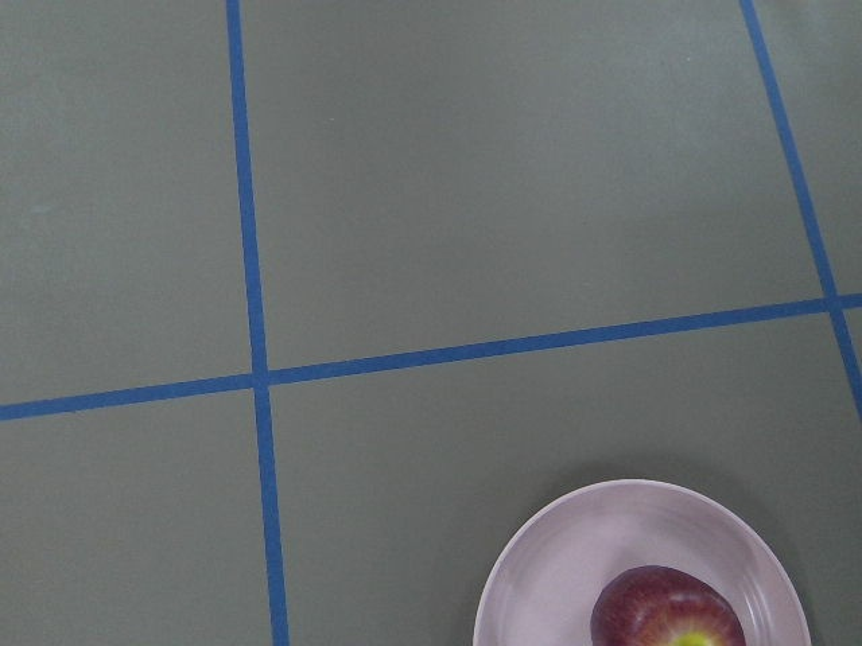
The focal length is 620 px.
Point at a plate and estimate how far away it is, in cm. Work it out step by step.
Pixel: (606, 528)
Endpoints: (496, 563), (779, 563)
Span in the image = 779 - 496 = 283 px
Physical span ≈ 17.4 cm
Depth = focal length · physical span / span in the image = 620 · 17.4 / 283 = 38.1 cm
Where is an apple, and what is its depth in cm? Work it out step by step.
Pixel: (653, 604)
Endpoints: (594, 605), (730, 605)
Span in the image = 730 - 594 = 136 px
Physical span ≈ 7.2 cm
Depth = focal length · physical span / span in the image = 620 · 7.2 / 136 = 32.8 cm
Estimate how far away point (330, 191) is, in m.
0.457
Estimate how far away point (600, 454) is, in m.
0.419
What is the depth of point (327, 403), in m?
0.424
